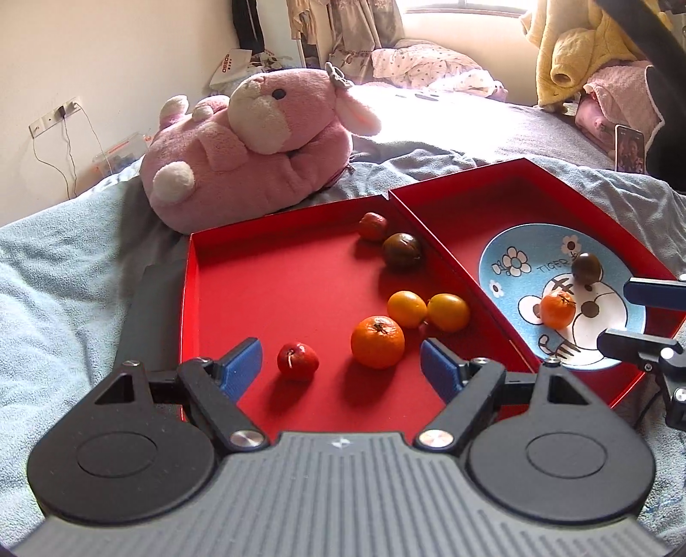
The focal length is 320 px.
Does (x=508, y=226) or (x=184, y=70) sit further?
(x=184, y=70)

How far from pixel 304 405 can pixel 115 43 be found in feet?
7.119

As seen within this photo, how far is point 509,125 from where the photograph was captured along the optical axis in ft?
2.597

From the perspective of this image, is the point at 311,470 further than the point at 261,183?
No

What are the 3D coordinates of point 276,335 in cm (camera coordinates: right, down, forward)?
(-5.8, 5.7, 27.0)

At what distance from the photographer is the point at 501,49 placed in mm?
1464

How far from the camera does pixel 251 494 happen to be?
0.135ft

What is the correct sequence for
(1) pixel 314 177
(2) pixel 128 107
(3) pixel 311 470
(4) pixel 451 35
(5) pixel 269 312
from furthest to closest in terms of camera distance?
(4) pixel 451 35 > (2) pixel 128 107 > (1) pixel 314 177 > (5) pixel 269 312 > (3) pixel 311 470

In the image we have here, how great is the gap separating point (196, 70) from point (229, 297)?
2.187 meters

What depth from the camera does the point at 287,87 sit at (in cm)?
41.0

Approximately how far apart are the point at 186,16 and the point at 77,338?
226.1cm

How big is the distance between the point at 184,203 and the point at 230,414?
16.08 inches

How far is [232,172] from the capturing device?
16.71 inches

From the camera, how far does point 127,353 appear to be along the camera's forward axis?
0.252 meters

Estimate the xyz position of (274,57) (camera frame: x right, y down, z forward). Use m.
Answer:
(-0.526, -1.605, 2.008)

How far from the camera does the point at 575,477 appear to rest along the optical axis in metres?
0.036

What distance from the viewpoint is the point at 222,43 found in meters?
1.797
